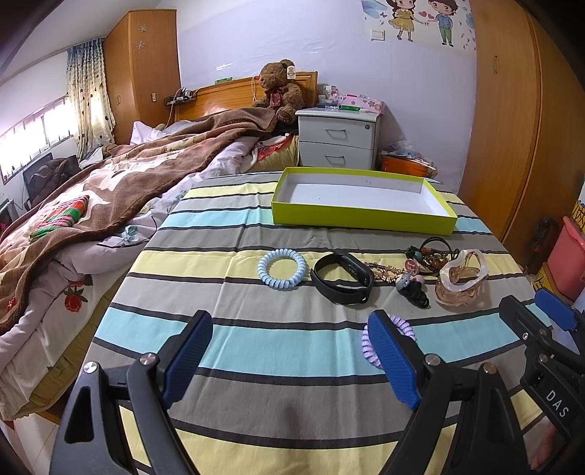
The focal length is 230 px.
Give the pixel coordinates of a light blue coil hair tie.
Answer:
(282, 269)

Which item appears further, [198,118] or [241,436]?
[198,118]

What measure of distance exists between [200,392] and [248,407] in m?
0.040

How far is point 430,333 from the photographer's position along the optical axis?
17.2 centimetres

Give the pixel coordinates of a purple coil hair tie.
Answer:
(366, 343)

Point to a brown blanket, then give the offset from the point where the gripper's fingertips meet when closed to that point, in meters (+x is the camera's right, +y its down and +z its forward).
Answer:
(110, 197), offset (-0.655, -0.232, 0.484)

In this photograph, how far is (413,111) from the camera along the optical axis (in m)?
1.057

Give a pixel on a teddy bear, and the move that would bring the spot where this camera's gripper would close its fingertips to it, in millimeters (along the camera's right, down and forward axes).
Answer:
(280, 90), offset (-51, -976, 934)

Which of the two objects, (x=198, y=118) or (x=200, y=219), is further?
(x=198, y=118)

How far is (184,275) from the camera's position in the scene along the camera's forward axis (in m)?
0.245

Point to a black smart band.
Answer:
[344, 278]

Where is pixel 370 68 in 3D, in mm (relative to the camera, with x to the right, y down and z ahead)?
(517, -1169, 1009)

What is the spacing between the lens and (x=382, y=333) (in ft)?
0.314

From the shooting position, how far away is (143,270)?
0.251 meters

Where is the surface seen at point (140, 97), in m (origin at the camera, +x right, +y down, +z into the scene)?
(-1.352, -1.402, 1.338)

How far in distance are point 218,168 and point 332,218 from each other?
1.752ft

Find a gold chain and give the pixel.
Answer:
(384, 272)

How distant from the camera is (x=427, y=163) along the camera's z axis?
1110mm

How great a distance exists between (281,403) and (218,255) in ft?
0.614

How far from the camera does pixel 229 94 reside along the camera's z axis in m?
1.448

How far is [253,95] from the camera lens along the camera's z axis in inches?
54.52

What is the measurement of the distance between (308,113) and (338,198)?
0.840 m
